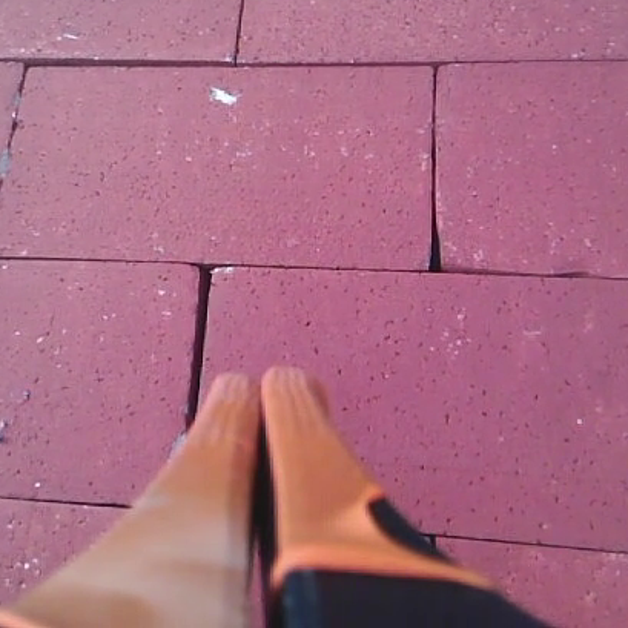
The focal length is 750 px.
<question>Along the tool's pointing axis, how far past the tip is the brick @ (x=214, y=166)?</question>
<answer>Approx. 11.8 in.</answer>
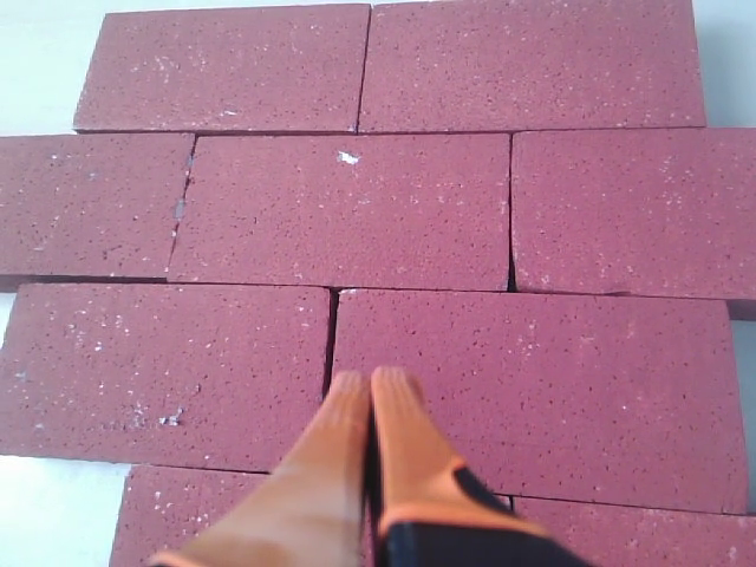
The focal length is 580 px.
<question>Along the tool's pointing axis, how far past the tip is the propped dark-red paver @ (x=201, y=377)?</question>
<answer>Approx. 9.3 in.</answer>
